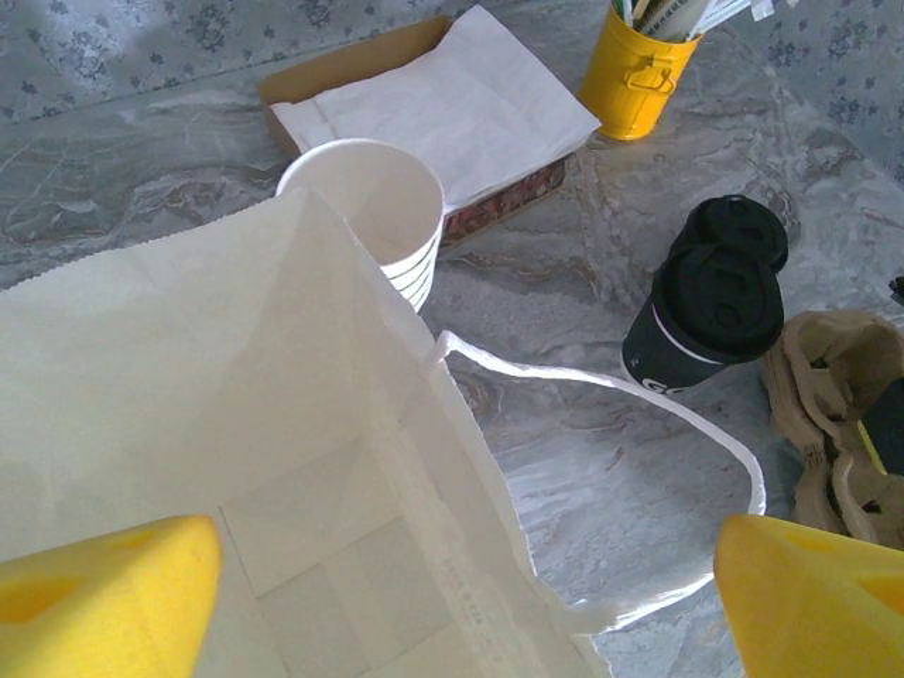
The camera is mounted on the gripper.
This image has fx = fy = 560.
Am I to the right of the bag at (233, 367), meaning I should slide left?
[A] No
[B] Yes
[B] Yes
What side-to-side motion aligns the claw with the black lid at (716, 295)?
[A] right by 163 mm
[B] left by 163 mm
[A] right by 163 mm
what's the forward distance to the bag at (233, 367) from the fingertips along the gripper's axis
[A] 581 mm
[B] 223 mm
[C] 360 mm
[D] 138 mm
[D] 138 mm
What's the range from the camera to the black lid at (716, 295)?
[A] 962 mm
[B] 359 mm
[C] 588 mm
[B] 359 mm
